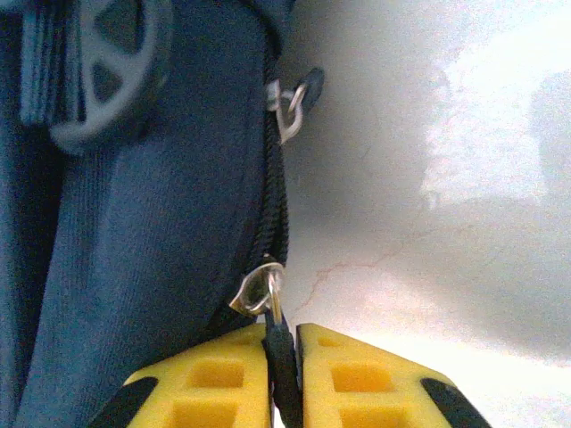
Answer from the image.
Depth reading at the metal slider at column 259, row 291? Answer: 3 inches.
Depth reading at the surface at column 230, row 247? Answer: 3 inches.
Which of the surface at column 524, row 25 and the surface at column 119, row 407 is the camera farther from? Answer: The surface at column 524, row 25.
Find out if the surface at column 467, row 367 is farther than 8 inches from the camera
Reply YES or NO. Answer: NO.
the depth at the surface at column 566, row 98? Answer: 3 inches.
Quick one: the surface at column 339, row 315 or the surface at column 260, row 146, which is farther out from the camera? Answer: The surface at column 339, row 315.
